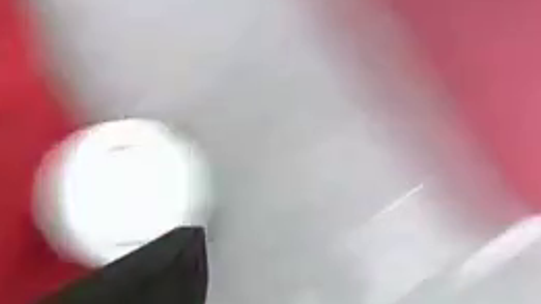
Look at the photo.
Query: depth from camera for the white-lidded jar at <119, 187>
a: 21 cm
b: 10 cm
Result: a
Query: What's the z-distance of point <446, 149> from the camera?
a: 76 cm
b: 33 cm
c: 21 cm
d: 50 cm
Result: b
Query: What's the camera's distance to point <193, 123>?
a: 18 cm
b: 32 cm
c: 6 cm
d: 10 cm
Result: b
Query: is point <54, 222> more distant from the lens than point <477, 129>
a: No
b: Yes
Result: a
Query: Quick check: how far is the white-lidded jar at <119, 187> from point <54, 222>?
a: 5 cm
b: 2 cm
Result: b
